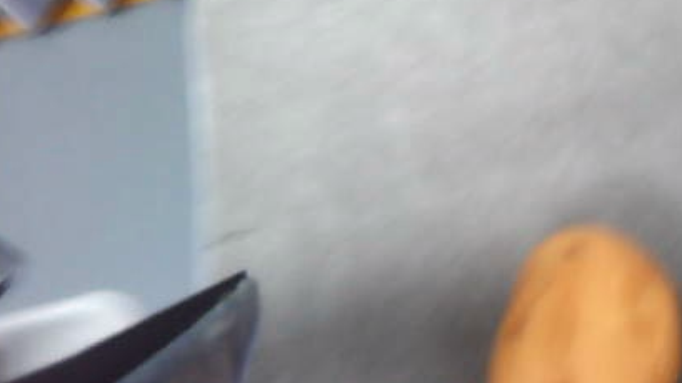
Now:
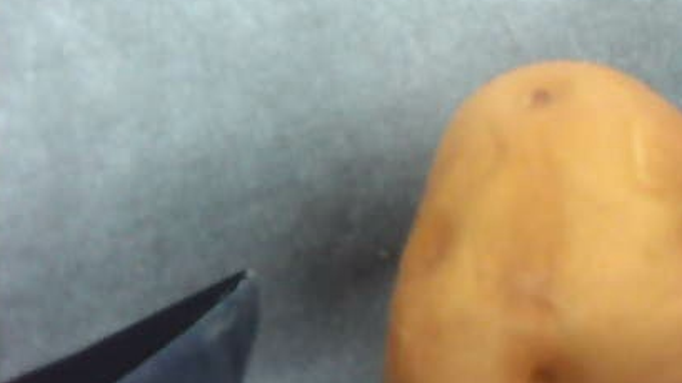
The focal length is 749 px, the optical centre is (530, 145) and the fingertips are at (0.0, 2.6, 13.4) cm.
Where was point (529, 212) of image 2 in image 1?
[559, 313]
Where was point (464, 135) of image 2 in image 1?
[530, 273]
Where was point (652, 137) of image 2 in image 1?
[623, 277]
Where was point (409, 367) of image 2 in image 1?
out of view
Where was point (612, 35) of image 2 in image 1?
[621, 208]
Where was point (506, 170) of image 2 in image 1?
[548, 292]
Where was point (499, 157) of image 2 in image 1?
[546, 286]
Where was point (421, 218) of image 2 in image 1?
[505, 317]
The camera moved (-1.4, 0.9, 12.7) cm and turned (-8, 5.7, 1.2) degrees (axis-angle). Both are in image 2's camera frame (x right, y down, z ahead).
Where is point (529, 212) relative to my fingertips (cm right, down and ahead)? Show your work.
In image 1: (559, 313)
Lens distortion: small
Without the rotation = (559, 313) rotated by (8, -5.7, -1.2) degrees = (487, 206)
Parallax in x = 487 − 529 = -42 px
Pixels from centre = 487 − 530 = -43 px
Depth = (focal length × move right − pixels from centre × move ahead) / parallax = (749 × (-1.4) − (-43) × 12.7) / (-42) = (-1048.6 − (-546.1)) / (-42) = -502.5 / (-42) = 12.0 cm
Right of the camera = (x − centre x) × depth / focal length = (529 − 530) × 12.0 / 749 = 0.0 cm
Down from the camera = (y − centre y) × depth / focal length = (212 − 145) × 12.0 / 749 = 1.1 cm
Offset = (right, down, depth) − fingertips = (0.0, 1.1, 12.0) − (0.0, 2.6, 13.4) = (0.0, -1.5, -1.4) cm
Would the fingertips close on that exact spot? no
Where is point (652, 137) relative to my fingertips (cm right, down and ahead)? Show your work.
In image 1: (623, 277)
Lens distortion: small
Without the rotation = (623, 277) rotated by (8, -5.7, -1.2) degrees = (549, 169)
Parallax in x = 549 − 652 = -103 px
Pixels from centre = 549 − 530 = 19 px
Depth = (focal length × move right − pixels from centre × move ahead) / parallax = (749 × (-1.4) − 19 × 12.7) / (-103) = (-1048.6 − 241.3) / (-103) = -1289.9 / (-103) = 12.5 cm
Right of the camera = (x − centre x) × depth / focal length = (652 − 530) × 12.5 / 749 = 2.0 cm
Down from the camera = (y − centre y) × depth / focal length = (137 − 145) × 12.5 / 749 = -0.1 cm
Offset = (right, down, depth) − fingertips = (2.0, -0.1, 12.5) − (0.0, 2.6, 13.4) = (2.0, -2.7, -0.9) cm
Would the fingertips close on that exact spot? no
